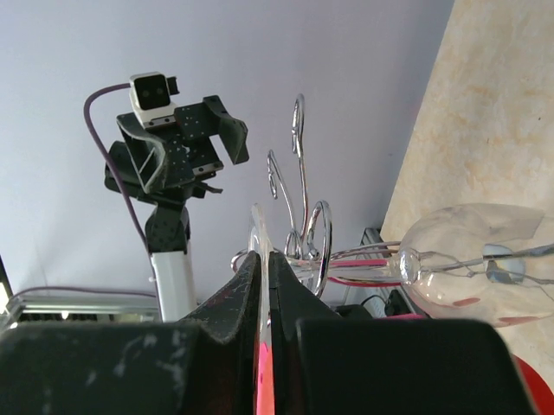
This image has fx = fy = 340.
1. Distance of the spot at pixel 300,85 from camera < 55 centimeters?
No.
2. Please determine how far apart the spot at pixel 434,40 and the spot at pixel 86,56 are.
Best guess: 66.6 centimeters.
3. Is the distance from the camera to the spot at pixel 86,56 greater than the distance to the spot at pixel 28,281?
No.
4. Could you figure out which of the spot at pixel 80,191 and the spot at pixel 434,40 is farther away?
The spot at pixel 80,191 is more distant.
